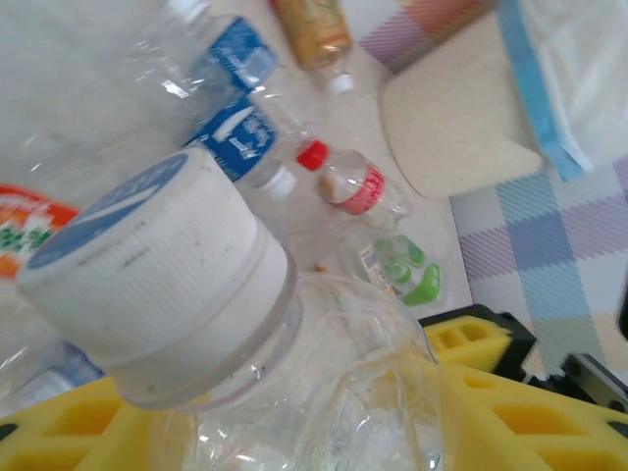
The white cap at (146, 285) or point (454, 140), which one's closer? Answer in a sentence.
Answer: In the comparison between point (454, 140) and the white cap at (146, 285), the closer to the camera is the white cap at (146, 285).
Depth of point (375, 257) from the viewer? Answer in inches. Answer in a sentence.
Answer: Point (375, 257) has a depth from the camera of 14.5 in.
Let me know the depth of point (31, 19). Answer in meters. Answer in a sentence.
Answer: Looking through the camera, point (31, 19) is about 0.249 m away.
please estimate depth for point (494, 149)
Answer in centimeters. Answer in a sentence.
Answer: The estimated depth of point (494, 149) from the camera is 51.4 cm.
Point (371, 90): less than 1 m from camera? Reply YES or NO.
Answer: YES
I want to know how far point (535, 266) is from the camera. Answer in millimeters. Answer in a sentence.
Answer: The estimated depth of point (535, 266) from the camera is 664 mm.
